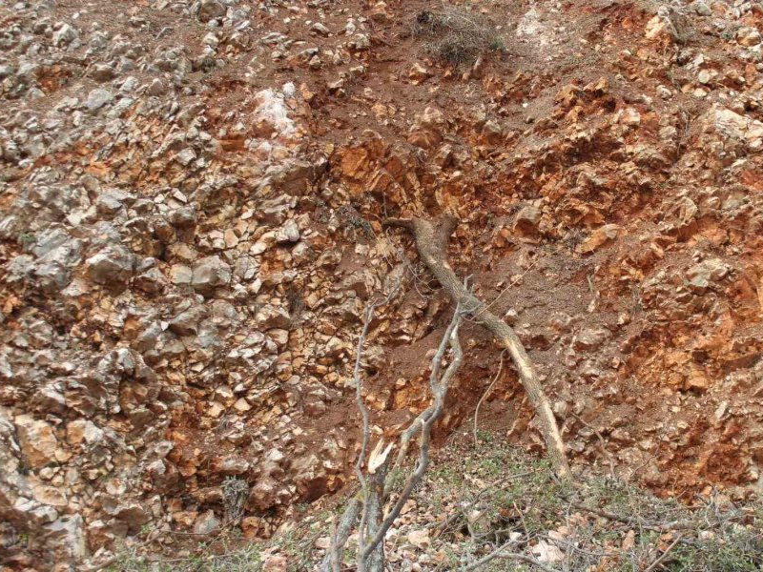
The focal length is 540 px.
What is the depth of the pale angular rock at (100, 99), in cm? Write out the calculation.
Opposite edges: (87, 108), (107, 90)
Real size ≈ 27.7 cm
Size in the image = √((107 - 87)² + (108 - 90)²) = 27 px
Distance from the camera = focal length × real size / size in the image = 540 × 27.7 / 27 = 554.0 cm
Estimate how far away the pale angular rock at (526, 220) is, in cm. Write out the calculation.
Opposite edges: (528, 204), (528, 236)
Real size ≈ 33.2 cm
Size in the image = 236 - 204 = 32 px
Distance from the camera = focal length × real size / size in the image = 540 × 33.2 / 32 = 560.2 cm
